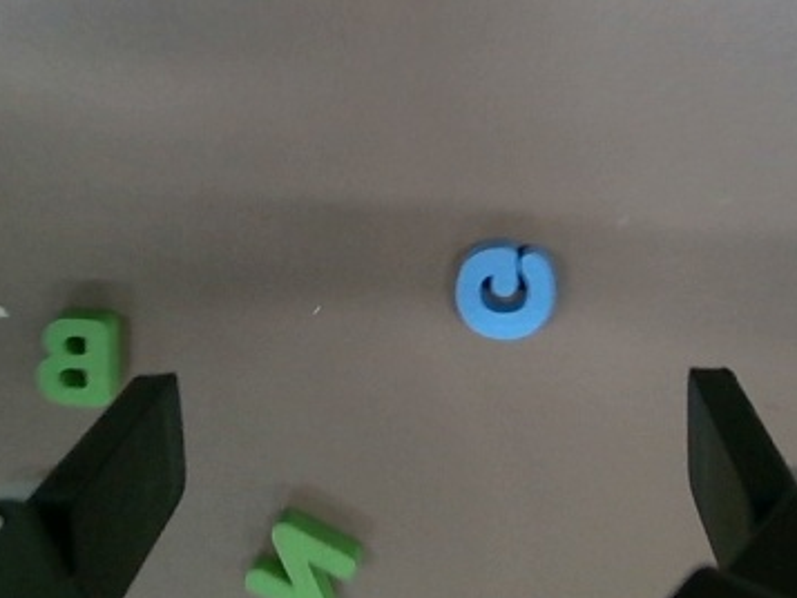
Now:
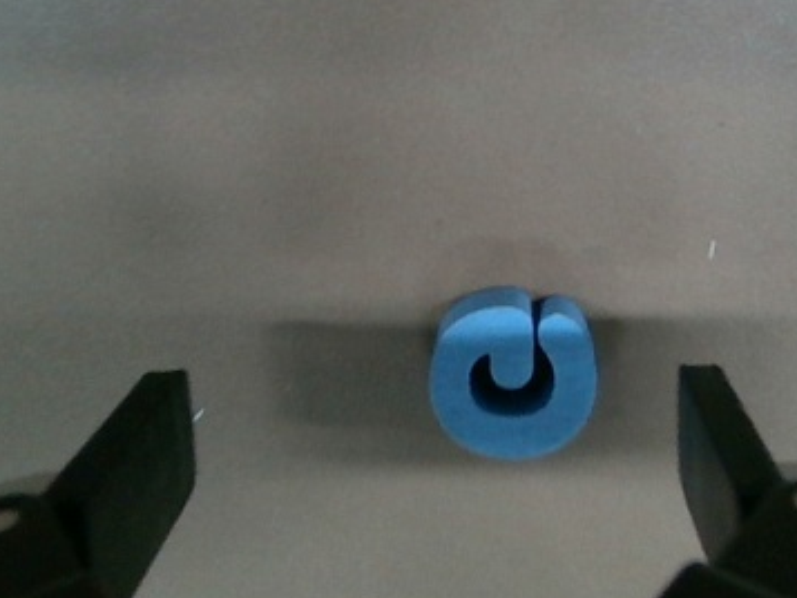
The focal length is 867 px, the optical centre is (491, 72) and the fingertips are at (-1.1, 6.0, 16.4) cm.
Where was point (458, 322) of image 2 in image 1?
[474, 256]
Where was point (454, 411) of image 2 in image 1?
[469, 307]
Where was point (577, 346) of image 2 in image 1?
[542, 274]
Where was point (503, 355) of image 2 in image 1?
[499, 277]
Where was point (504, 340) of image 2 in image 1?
[501, 268]
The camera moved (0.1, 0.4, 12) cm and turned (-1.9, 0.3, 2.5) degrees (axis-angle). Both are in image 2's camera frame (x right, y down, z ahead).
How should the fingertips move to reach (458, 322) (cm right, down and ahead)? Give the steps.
In image 1: (474, 256)
Lens distortion: small
Corrected for the turn = (474, 256) rotated by (1.9, -0.3, -2.5) degrees = (477, 227)
Parallax in y = 227 − 322 = -95 px
Pixels from centre = 227 − 72 = 155 px
Depth = (focal length × move down − pixels from centre × move ahead) ÷ parallax = (867 × 0.4 − 155 × 12) ÷ (-95) = (346.8 − 1860) ÷ (-95) = -1513.2 ÷ (-95) = 15.9 cm
Right of the camera = (x − centre x) × depth ÷ focal length = (458 − 491) × 15.9 ÷ 867 = -0.6 cm
Down from the camera = (y − centre y) × depth ÷ focal length = (322 − 72) × 15.9 ÷ 867 = 4.6 cm
From the fingertips = (right, down, depth) − fingertips = (-0.6, 4.6, 15.9) − (-1.1, 6.0, 16.4) = (0.5, -1.4, -0.5) cm
Between the fingers? maybe
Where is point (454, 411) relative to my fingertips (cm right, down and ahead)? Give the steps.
In image 1: (469, 307)
Lens distortion: small
Corrected for the turn = (469, 307) rotated by (1.9, -0.3, -2.5) degrees = (474, 277)
Parallax in y = 277 − 411 = -134 px
Pixels from centre = 277 − 72 = 205 px
Depth = (focal length × move down − pixels from centre × move ahead) ÷ parallax = (867 × 0.4 − 205 × 12) ÷ (-134) = (346.8 − 2460) ÷ (-134) = -2113.2 ÷ (-134) = 15.8 cm
Right of the camera = (x − centre x) × depth ÷ focal length = (454 − 491) × 15.8 ÷ 867 = -0.7 cm
Down from the camera = (y − centre y) × depth ÷ focal length = (411 − 72) × 15.8 ÷ 867 = 6.2 cm
From the fingertips = (right, down, depth) − fingertips = (-0.7, 6.2, 15.8) − (-1.1, 6.0, 16.4) = (0.4, 0.2, -0.6) cm
Between the fingers? yes
